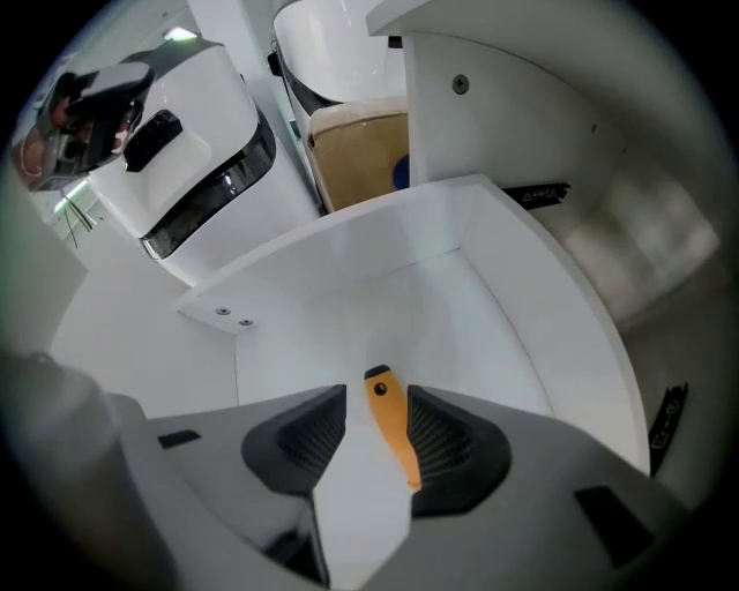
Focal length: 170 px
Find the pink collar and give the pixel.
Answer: I don't see a pink collar.
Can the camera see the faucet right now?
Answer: no
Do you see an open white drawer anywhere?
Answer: yes
